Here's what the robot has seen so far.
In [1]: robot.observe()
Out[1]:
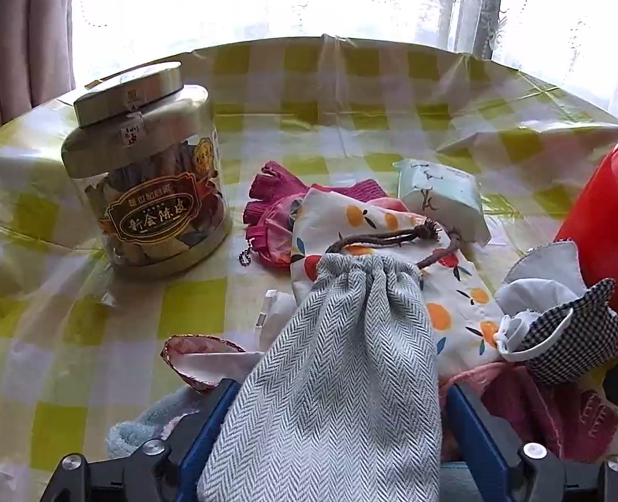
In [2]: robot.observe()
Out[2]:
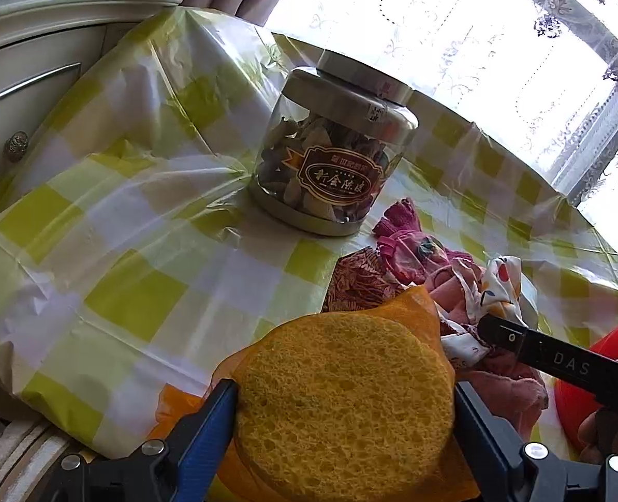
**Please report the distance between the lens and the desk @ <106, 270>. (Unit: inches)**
About 7.4 inches.

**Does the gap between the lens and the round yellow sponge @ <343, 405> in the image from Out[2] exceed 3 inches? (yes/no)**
Yes.

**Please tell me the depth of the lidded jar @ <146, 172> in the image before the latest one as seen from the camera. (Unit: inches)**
About 8.0 inches.

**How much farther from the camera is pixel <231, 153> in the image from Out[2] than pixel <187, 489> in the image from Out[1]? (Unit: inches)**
11.8 inches.

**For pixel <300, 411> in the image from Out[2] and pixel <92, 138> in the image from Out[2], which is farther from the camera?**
Pixel <92, 138> in the image from Out[2].

